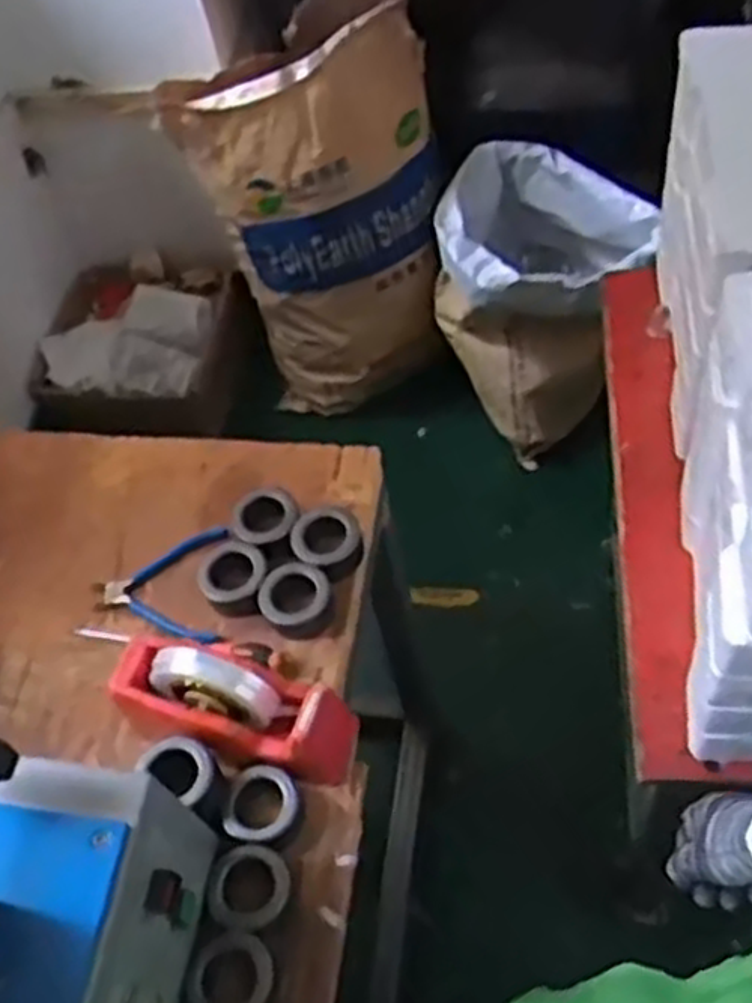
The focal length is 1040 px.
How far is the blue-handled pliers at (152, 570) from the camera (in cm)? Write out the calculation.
Opposite edges: (98, 606), (229, 530)
True size across the view ≈ 15.3 cm
Apparent size = √((229 − 98)² + (606 − 530)²) = 151 px
Distance = focal length × true size ÷ apparent size = 1040 × 15.3 ÷ 151 = 105.4 cm
